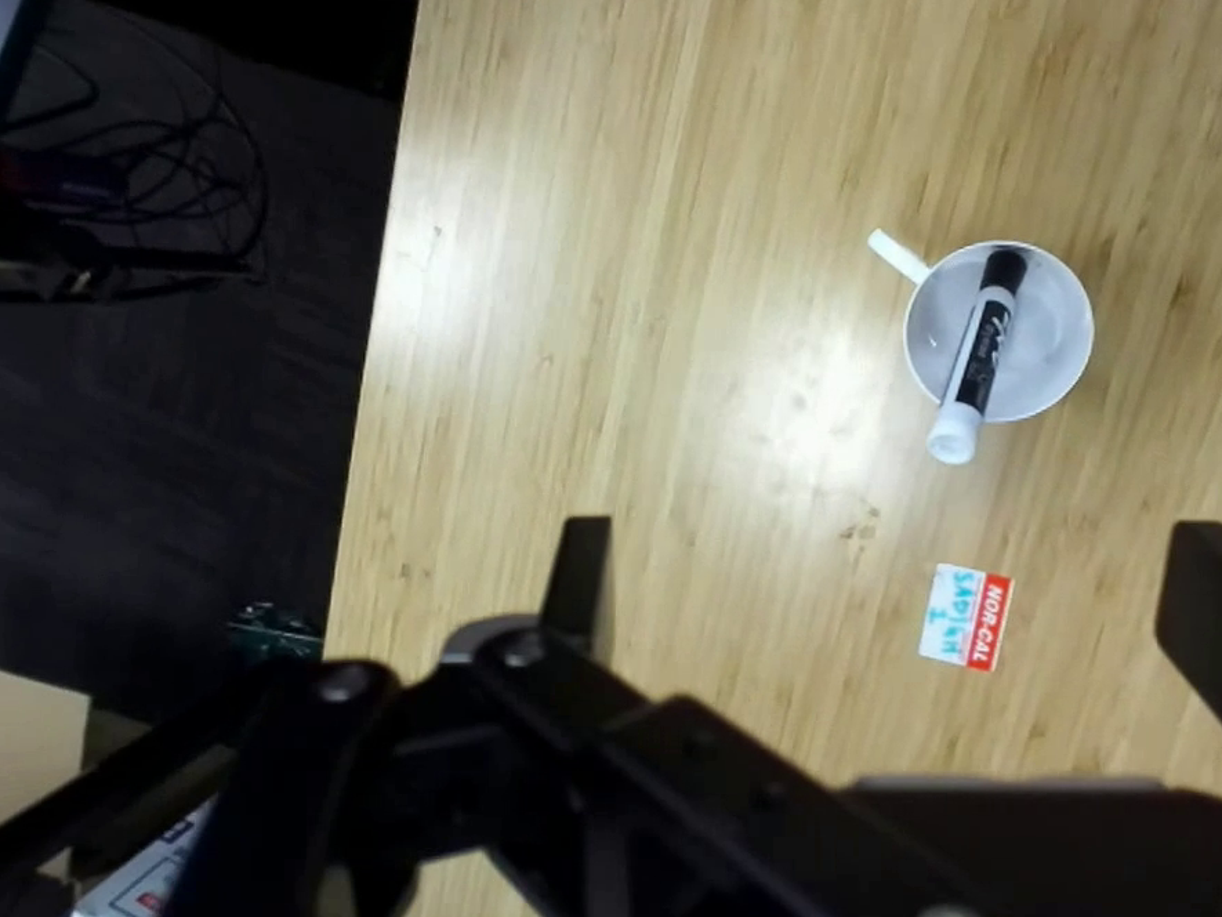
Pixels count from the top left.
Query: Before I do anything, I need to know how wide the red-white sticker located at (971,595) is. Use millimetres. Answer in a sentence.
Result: A grasp on the red-white sticker located at (971,595) requires a jaw opening of about 38 millimetres.
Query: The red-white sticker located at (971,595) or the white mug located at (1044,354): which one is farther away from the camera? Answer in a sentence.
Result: As for the red-white sticker located at (971,595) and the white mug located at (1044,354), the farther away is the red-white sticker.
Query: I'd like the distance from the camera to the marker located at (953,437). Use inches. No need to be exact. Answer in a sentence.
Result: The z-distance from the camera to the marker located at (953,437) is 15 inches.
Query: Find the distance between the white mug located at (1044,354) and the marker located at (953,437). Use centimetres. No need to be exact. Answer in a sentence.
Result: The vector from the white mug located at (1044,354) to the marker located at (953,437) has a length of 8 centimetres.
